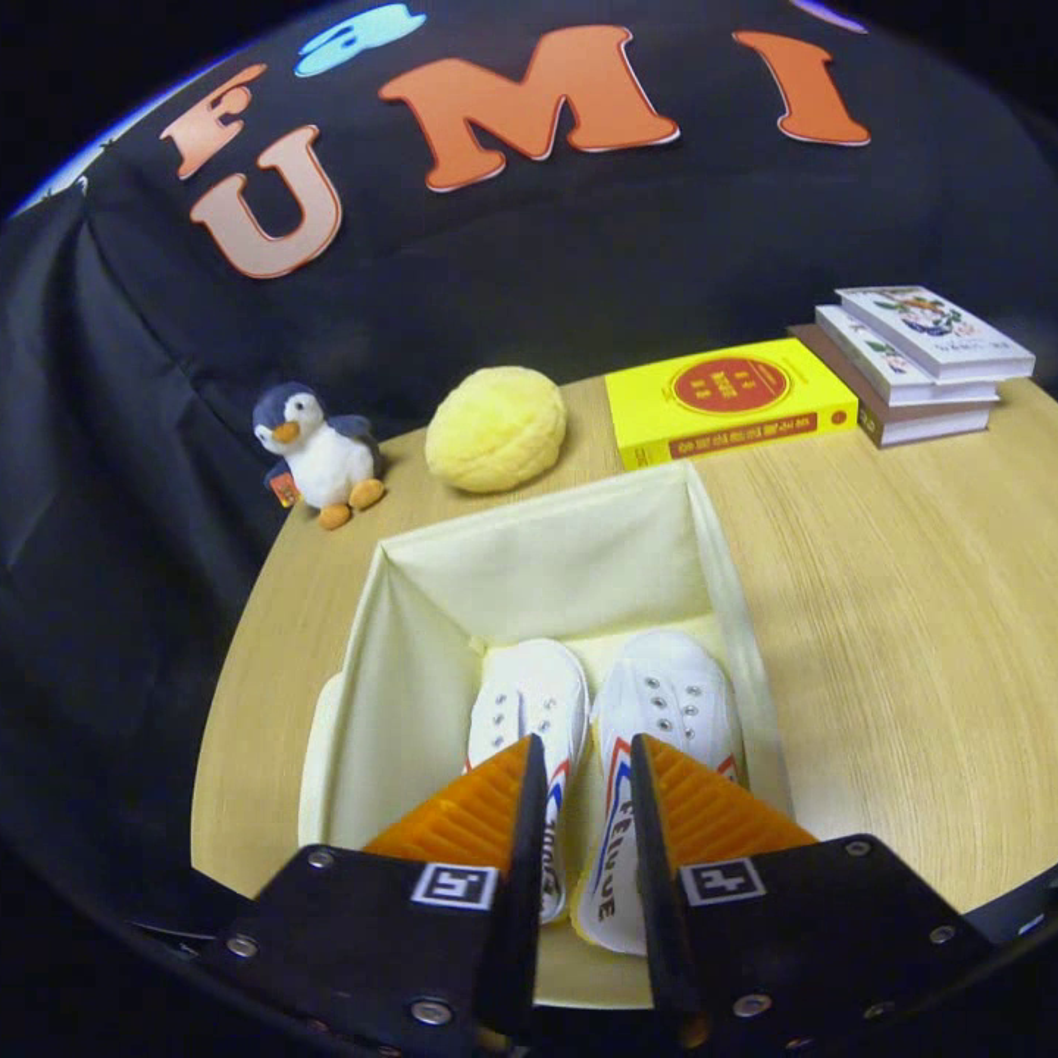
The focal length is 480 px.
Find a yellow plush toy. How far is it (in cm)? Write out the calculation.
Location: (497, 428)
Opposite edges: (428, 429), (565, 429)
Span in the image = 565 - 428 = 137 px
Actual span ≈ 14.6 cm
Distance from the camera = focal length × actual span / span in the image = 480 × 14.6 / 137 = 51.2 cm
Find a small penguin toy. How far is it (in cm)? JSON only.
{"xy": [321, 445], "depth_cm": 56.2}
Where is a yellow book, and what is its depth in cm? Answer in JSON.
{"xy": [745, 394], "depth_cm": 47.8}
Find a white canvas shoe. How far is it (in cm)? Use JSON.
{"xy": [647, 678], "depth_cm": 28.8}
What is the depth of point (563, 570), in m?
0.299
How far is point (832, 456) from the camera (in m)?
0.429
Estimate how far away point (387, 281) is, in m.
0.621
